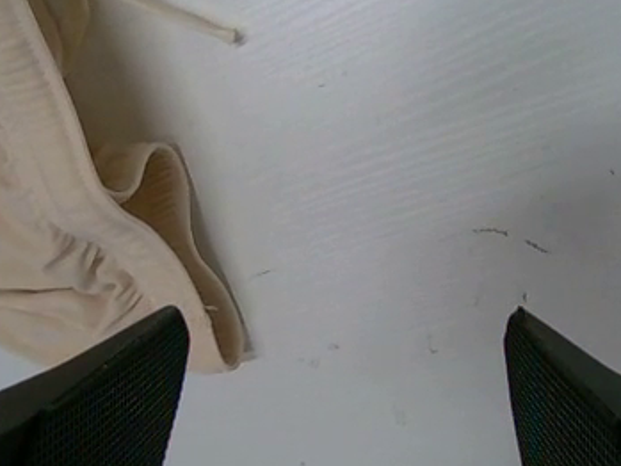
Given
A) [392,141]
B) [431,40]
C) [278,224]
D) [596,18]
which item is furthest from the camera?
[278,224]

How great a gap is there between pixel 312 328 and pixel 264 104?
0.116 meters

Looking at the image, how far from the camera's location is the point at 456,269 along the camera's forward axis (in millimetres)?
325

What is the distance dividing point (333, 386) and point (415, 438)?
0.172ft

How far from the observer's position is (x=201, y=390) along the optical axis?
39.2cm

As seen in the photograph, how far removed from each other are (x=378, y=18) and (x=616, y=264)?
0.498 ft

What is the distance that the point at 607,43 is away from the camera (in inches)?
10.67

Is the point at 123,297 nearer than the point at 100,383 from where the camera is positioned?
No

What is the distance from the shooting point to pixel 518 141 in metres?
0.295

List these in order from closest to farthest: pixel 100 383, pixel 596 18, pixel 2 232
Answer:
1. pixel 100 383
2. pixel 596 18
3. pixel 2 232

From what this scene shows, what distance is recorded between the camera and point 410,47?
0.959ft

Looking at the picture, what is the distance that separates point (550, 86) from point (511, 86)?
0.053 ft

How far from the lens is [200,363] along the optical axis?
1.176ft

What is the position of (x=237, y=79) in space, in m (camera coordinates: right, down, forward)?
(-0.032, -0.069, 0.317)

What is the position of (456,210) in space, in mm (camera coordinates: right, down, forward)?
(67, -10, 314)

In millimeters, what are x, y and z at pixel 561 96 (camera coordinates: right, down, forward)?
(105, -57, 283)

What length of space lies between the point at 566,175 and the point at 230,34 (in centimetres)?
15.9

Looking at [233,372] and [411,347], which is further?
[233,372]

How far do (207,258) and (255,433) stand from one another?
0.354 ft

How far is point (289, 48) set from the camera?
30.6 cm

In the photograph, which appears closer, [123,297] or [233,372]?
[123,297]

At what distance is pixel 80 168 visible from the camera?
0.290 m

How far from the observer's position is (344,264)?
1.113 feet
